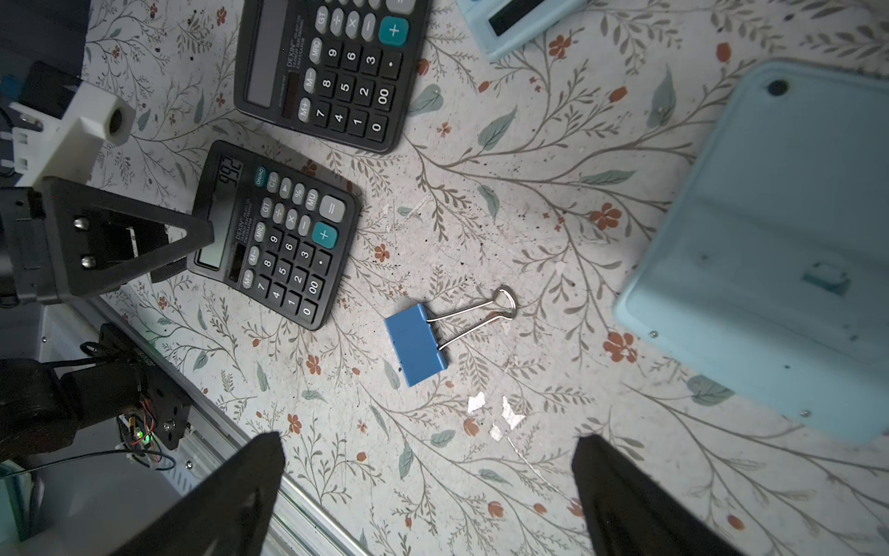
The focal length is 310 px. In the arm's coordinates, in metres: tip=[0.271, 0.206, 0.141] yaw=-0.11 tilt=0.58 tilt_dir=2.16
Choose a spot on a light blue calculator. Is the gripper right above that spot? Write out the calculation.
Light blue calculator: pixel (504, 24)
Where the gripper would land: (507, 342)
Gap right in the picture ≈ 0.001 m
Gap up in the picture ≈ 0.184 m
Picture right, in the arm's axes = (cos(yaw), sin(yaw)) = (cos(-0.11), sin(-0.11)) = (0.994, -0.110)
Picture up, in the arm's axes = (-sin(yaw), cos(yaw)) = (0.110, 0.994)
Move = gap right × picture right + gap up × picture up = 0.001 × (0.994, -0.110) + 0.184 × (0.110, 0.994) = (0.021, 0.183) m
Goal = tip + move = (0.271, 0.206) + (0.021, 0.183) = (0.292, 0.389) m
Length of the move = √(0.021² + 0.183²) = 0.184 m
Lined up (within 0.02 m)? 0.184 ≥ 0.02, so no
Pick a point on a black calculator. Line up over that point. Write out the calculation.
Black calculator: pixel (285, 218)
Where the gripper would land: (507, 342)
Gap right in the picture ≈ -0.196 m
Gap up in the picture ≈ 0.087 m
Picture right, in the arm's axes = (cos(yaw), sin(yaw)) = (cos(-0.11), sin(-0.11)) = (0.994, -0.110)
Picture up, in the arm's axes = (-sin(yaw), cos(yaw)) = (0.110, 0.994)
Move = gap right × picture right + gap up × picture up = -0.196 × (0.994, -0.110) + 0.087 × (0.110, 0.994) = (-0.185, 0.108) m
Goal = tip + move = (0.271, 0.206) + (-0.185, 0.108) = (0.086, 0.314) m
Length of the move = √((-0.185)² + 0.108²) = 0.214 m
Lined up before moving (within 0.02 m)? 0.214 ≥ 0.02, so no
